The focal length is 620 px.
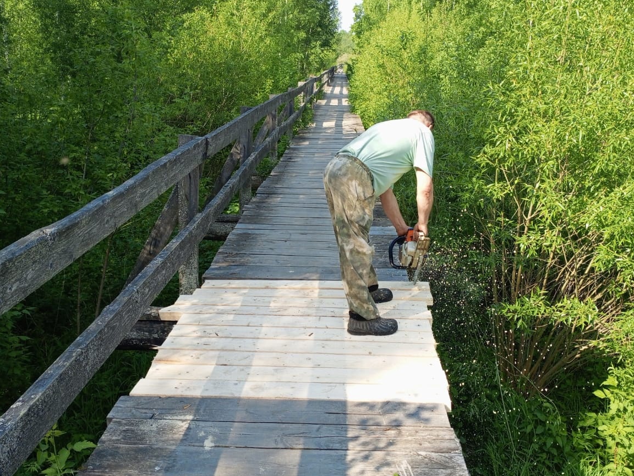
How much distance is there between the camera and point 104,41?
6785mm

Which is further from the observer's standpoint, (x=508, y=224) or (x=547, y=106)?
(x=508, y=224)

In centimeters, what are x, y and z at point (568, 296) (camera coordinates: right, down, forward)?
(238, 55, 579)

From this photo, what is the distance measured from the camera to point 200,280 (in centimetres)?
744

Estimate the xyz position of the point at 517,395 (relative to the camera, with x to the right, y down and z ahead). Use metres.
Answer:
(2.04, 1.60, 6.26)

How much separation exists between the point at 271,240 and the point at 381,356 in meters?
2.92

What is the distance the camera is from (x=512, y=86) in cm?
563

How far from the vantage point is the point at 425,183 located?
13.2 ft

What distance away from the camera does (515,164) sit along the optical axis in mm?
6245

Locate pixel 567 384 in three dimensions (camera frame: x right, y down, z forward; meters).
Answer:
(2.85, 1.66, 6.94)

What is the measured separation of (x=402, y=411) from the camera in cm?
308

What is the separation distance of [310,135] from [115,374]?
1069 centimetres

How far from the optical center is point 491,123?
561 centimetres

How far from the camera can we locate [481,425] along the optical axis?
599 cm

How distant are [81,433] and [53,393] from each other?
118 inches

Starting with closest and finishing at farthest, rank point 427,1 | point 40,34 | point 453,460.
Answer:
point 453,460
point 40,34
point 427,1

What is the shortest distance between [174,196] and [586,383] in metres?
5.23

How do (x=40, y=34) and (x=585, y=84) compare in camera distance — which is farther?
(x=40, y=34)

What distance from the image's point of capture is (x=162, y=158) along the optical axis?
3932mm

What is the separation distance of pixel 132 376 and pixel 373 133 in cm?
343

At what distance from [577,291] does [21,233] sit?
5433 millimetres

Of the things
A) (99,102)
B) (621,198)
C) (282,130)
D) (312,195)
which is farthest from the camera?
(282,130)

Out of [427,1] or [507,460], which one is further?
[427,1]
